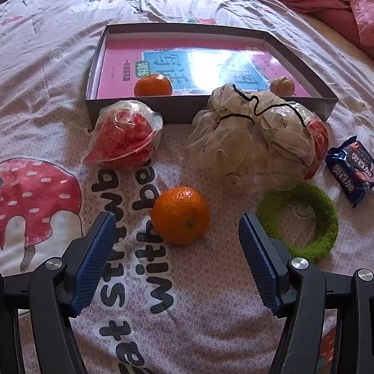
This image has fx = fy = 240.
Measured across, the loose orange at 180,214 comes to 40 millimeters.
The loose orange at 180,214 and the shallow grey box at 259,59 are 320 millimeters apart.
